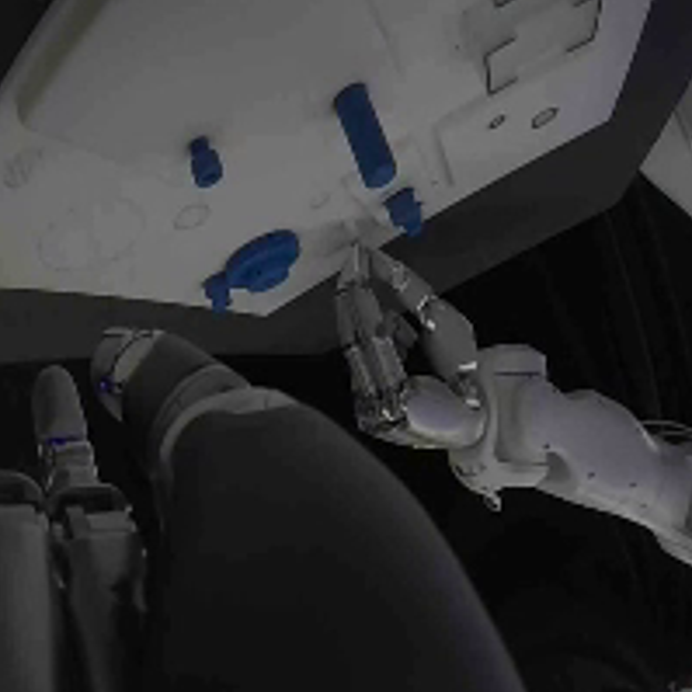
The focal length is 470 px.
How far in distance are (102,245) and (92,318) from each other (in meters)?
0.106

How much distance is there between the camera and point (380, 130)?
0.689ft

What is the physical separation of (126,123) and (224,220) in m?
0.135

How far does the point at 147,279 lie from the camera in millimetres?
304

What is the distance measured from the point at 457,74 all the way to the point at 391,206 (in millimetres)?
110

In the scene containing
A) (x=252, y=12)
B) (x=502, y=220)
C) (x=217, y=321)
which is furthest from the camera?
(x=502, y=220)

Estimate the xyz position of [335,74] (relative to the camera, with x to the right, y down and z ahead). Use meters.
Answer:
(0.001, -0.092, 0.196)

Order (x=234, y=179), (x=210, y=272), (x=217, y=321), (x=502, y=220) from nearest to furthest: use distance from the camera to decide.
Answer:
(x=234, y=179)
(x=210, y=272)
(x=217, y=321)
(x=502, y=220)

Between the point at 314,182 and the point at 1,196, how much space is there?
190mm

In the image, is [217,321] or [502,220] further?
[502,220]

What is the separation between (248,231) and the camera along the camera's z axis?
0.321 m

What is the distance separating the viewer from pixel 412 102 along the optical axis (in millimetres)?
270

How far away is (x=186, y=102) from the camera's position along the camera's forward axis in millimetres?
164

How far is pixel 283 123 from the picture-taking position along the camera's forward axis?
0.209 m

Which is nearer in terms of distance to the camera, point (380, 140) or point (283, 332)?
point (380, 140)

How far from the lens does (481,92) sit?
0.957 ft

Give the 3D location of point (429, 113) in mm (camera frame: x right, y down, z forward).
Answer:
(56, -114, 289)

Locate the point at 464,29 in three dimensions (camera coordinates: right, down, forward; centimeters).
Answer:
(6.5, -12.4, 22.4)

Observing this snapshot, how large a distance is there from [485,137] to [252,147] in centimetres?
19.6

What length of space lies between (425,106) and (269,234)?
13.1cm

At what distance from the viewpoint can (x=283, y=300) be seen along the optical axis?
1.666 ft

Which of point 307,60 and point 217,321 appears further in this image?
point 217,321

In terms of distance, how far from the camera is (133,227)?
241 millimetres
